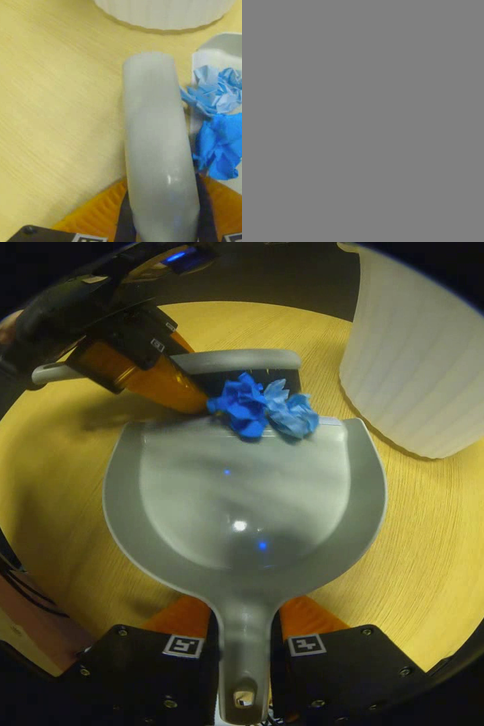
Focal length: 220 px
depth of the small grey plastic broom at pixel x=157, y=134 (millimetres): 119
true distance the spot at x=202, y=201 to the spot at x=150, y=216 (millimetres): 31
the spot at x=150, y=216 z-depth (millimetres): 106
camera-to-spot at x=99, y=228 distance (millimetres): 96
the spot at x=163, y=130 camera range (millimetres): 119
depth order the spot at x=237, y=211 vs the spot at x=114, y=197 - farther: spot at x=114, y=197
